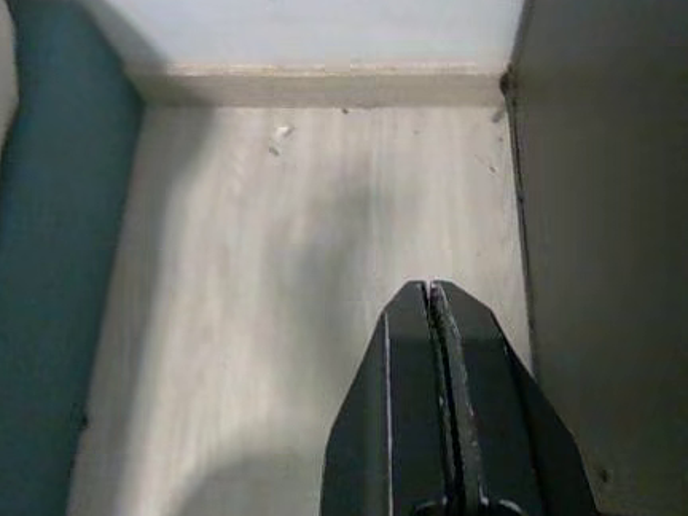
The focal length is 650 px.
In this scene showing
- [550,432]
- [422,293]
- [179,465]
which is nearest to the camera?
[550,432]

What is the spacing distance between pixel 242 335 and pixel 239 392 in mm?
65

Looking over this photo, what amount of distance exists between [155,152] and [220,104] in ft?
0.349

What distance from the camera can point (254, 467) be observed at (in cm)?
71.3

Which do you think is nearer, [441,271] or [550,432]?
[550,432]

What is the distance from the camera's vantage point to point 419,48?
73.9 centimetres

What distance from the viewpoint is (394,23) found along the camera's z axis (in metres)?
0.702

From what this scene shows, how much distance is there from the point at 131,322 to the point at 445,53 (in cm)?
48.7

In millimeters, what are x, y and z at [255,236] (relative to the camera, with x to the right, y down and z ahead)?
(-107, -26, 808)

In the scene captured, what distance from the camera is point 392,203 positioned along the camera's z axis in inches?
31.59

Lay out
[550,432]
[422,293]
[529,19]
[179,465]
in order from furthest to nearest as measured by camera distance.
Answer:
[179,465] → [529,19] → [422,293] → [550,432]

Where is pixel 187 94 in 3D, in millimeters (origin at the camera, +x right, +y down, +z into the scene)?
(-204, -214, 853)

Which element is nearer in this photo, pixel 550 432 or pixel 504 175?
pixel 550 432

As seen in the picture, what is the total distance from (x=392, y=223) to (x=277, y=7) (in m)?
0.283

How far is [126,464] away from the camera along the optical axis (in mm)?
729

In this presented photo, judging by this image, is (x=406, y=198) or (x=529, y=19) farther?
(x=406, y=198)

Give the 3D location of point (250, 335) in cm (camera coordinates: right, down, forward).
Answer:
(-10.6, 8.9, 76.5)

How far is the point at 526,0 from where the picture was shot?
2.068 feet

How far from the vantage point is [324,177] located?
32.43 inches

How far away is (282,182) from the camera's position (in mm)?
829

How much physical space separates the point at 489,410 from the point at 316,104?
0.808 metres

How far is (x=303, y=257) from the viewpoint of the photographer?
792 millimetres

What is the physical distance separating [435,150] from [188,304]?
0.358 m
